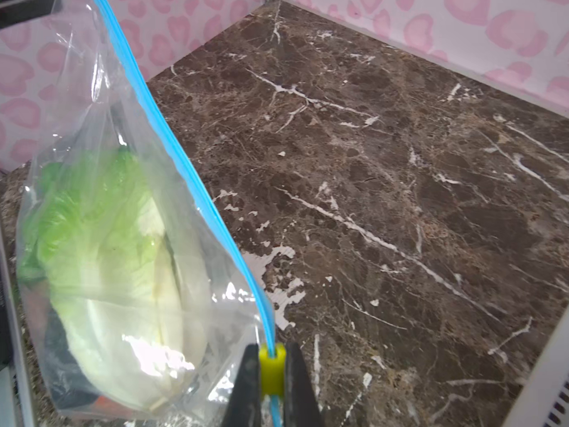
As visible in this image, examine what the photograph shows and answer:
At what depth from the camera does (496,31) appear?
412 mm

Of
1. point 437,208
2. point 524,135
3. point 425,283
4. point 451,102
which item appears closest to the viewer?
point 425,283

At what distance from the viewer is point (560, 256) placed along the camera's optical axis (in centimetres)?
30.6

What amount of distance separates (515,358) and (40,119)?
0.826 m

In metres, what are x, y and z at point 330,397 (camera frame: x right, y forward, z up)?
(0.042, 0.277, -0.163)

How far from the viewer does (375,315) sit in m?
0.304

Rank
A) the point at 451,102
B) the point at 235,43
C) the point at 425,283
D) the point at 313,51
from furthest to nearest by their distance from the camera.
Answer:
1. the point at 235,43
2. the point at 313,51
3. the point at 451,102
4. the point at 425,283

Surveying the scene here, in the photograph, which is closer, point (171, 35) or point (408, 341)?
point (408, 341)

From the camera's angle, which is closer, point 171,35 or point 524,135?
point 524,135

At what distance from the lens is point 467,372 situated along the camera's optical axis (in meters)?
0.273

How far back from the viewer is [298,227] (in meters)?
0.363

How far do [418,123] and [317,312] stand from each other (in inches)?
11.43

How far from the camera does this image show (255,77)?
0.522m

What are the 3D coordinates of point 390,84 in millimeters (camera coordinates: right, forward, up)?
(171, 458, 198)

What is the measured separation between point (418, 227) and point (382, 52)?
1.069 feet

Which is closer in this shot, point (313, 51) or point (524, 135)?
point (524, 135)

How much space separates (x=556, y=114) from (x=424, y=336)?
337mm

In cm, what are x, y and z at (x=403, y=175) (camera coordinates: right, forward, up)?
(15.6, 37.7, 4.8)

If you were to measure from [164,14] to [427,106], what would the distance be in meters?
0.567

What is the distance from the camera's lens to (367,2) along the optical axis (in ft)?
1.733

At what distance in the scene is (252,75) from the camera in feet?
1.730

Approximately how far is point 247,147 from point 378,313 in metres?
0.287

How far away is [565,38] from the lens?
0.363 meters
